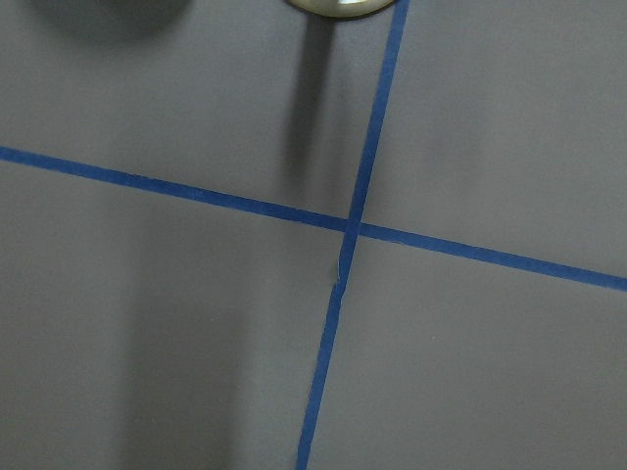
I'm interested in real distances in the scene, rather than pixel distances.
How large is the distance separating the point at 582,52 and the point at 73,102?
14.89 inches

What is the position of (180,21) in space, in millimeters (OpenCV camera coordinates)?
(-98, -156, 331)

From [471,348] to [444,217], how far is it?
102mm

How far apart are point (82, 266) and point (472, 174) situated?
0.299 metres

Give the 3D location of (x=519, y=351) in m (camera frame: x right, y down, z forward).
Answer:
(0.156, 0.090, 0.345)

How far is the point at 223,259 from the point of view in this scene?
0.339m

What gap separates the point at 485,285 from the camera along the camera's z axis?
0.343m

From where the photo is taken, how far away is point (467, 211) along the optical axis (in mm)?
340

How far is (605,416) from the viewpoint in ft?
1.143

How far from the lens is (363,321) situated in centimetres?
34.3

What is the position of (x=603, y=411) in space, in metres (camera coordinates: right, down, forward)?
(0.223, 0.138, 0.348)

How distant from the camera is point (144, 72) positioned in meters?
0.333

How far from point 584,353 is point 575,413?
0.047 m

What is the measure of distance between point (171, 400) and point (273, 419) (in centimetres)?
7.9

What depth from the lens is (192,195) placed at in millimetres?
337

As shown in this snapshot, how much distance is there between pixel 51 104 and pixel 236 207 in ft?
0.510

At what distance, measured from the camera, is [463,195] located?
1.113ft

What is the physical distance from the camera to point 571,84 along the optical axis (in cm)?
33.6
